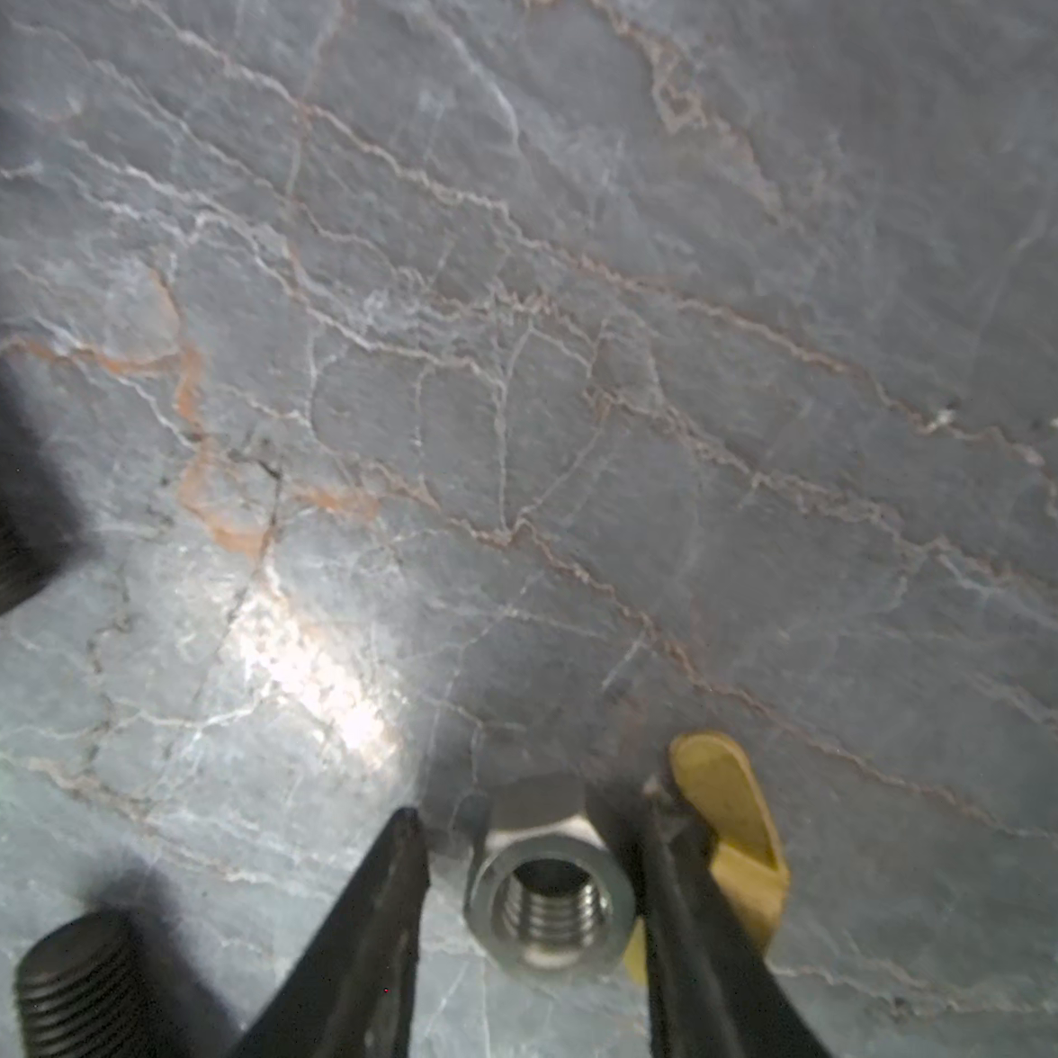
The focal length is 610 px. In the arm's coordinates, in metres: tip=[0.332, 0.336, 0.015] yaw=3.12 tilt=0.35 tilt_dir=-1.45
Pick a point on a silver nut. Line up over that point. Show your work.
Silver nut: at (549, 899)
Going straight down, the gripper lands at: (548, 855)
Gap right in the picture ≈ 0.001 m
Gap up in the picture ≈ -0.007 m
Picture right, in the arm's axes = (cos(yaw), sin(yaw)) = (cos(3.12), sin(3.12)) = (-1.000, 0.022)
Picture up, in the arm's axes = (-sin(yaw), cos(yaw)) = (-0.022, -1.000)
Move = gap right × picture right + gap up × picture up = 0.001 × (-1.000, 0.022) + (-0.007) × (-0.022, -1.000) = (-0.001, 0.007) m
New position = tip + move = (0.332, 0.336) + (-0.001, 0.007) = (0.331, 0.343) m
Distance to move = √((-0.001)² + 0.007²) = 0.007 m
Lined up to begin with (within 0.02 m)? 0.007 < 0.02, so yes
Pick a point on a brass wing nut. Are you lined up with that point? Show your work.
Brass wing nut: at (732, 819)
Going straight down, the gripper lands at: (548, 855)
Gap right in the picture ≈ 0.028 m
Gap up in the picture ≈ 0.009 m
Picture right, in the arm's axes = (cos(yaw), sin(yaw)) = (cos(3.12), sin(3.12)) = (-1.000, 0.022)
Picture up, in the arm's axes = (-sin(yaw), cos(yaw)) = (-0.022, -1.000)
Move = gap right × picture right + gap up × picture up = 0.028 × (-1.000, 0.022) + 0.009 × (-0.022, -1.000) = (-0.028, -0.008) m
New position = tip + move = (0.332, 0.336) + (-0.028, -0.008) = (0.304, 0.328) m
Distance to move = √((-0.028)² + (-0.008)²) = 0.029 m
Lined up (within 0.02 m)? 0.029 ≥ 0.02, so no
